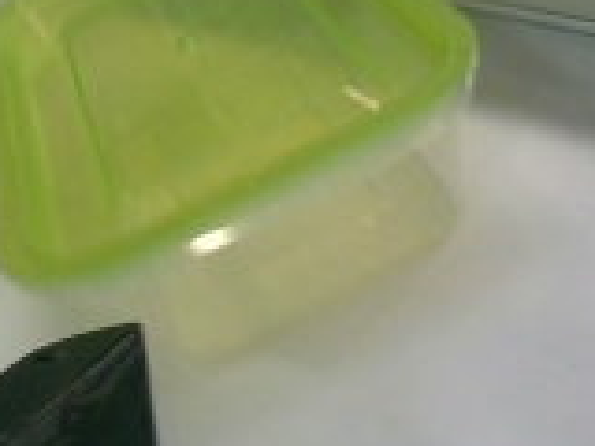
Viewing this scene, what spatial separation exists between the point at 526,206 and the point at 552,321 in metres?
0.039

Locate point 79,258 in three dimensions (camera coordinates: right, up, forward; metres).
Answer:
(-0.041, -0.007, 0.168)

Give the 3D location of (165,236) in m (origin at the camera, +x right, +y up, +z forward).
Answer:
(-0.025, -0.003, 0.166)

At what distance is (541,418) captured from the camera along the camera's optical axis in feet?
0.524

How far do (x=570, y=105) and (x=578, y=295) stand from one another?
0.226 feet

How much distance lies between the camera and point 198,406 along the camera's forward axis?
0.197 metres

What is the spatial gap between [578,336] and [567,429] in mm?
24

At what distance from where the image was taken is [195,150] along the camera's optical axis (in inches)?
10.45

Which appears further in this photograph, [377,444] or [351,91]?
[351,91]

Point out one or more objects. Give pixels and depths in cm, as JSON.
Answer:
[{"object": "rectangular box", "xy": [224, 98], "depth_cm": 27.8}]

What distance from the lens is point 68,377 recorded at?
7.9 cm

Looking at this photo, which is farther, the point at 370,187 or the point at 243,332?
the point at 370,187

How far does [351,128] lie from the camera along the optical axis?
6.70 inches

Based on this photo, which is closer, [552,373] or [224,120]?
[552,373]

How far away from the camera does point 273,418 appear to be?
0.186 metres

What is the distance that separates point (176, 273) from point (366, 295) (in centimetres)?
5.8

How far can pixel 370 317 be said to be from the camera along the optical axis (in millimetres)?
196

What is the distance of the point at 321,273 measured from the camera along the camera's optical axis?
213 mm
